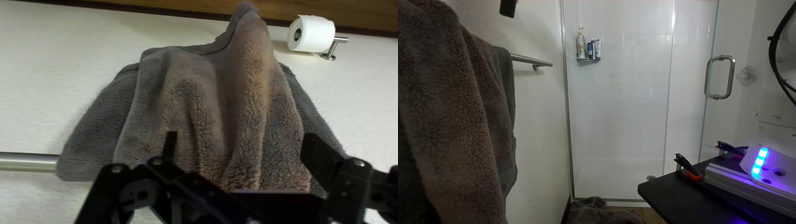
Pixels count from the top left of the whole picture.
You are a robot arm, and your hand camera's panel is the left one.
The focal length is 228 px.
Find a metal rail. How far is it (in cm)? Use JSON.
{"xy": [27, 162], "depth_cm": 24.3}
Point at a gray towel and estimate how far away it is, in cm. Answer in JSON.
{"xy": [96, 133], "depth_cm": 25.5}
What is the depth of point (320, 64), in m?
0.81
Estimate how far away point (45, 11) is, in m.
0.99
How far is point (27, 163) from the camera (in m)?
0.24
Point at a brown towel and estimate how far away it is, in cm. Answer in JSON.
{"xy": [199, 102], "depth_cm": 24.9}
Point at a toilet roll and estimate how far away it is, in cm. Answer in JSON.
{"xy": [314, 34], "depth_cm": 79.8}
